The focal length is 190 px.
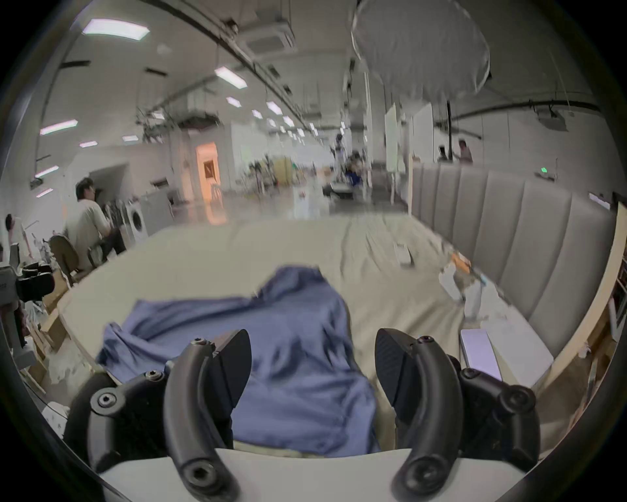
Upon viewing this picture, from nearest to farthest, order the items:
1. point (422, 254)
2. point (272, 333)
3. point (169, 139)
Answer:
point (272, 333), point (422, 254), point (169, 139)

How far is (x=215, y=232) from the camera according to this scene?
3.243 feet

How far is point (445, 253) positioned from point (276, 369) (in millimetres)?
692

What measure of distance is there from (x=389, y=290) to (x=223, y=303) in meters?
0.441

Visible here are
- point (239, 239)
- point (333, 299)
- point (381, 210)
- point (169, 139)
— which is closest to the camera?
point (333, 299)

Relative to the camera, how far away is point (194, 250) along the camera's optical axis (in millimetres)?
776

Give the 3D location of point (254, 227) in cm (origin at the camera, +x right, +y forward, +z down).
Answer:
(-33.8, 101.9, -13.7)

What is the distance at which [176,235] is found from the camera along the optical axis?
1.022 meters

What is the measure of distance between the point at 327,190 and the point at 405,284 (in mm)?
3828

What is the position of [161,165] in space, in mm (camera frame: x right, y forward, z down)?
(-6018, 5165, -3398)

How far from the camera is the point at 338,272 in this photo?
557 millimetres

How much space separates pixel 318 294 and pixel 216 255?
0.494m

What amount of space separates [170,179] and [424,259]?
28.275ft

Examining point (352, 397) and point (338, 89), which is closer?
point (352, 397)

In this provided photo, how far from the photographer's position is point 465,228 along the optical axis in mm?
547

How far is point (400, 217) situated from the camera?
1.038m

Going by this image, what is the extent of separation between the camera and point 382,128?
4.684 m

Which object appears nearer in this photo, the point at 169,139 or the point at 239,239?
the point at 239,239

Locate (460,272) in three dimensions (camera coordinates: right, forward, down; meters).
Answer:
(0.488, 0.489, 0.070)

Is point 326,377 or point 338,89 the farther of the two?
point 338,89

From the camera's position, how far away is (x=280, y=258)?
660 millimetres

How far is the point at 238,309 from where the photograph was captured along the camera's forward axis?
16.69 inches

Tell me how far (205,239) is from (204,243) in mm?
84
